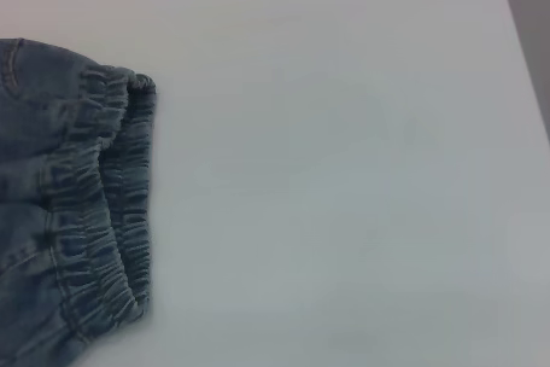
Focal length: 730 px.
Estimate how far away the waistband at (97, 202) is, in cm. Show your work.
Physical span ≈ 6.9 cm
Edge pixels: (47, 201), (146, 204)
Span in the image = √((146 − 47)² + (204 − 201)²) = 99 px
Distance from the camera = focal length × physical span / span in the image = 730 × 6.9 / 99 = 50.9 cm
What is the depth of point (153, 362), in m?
0.468
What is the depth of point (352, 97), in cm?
59.2
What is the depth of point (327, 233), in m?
0.519
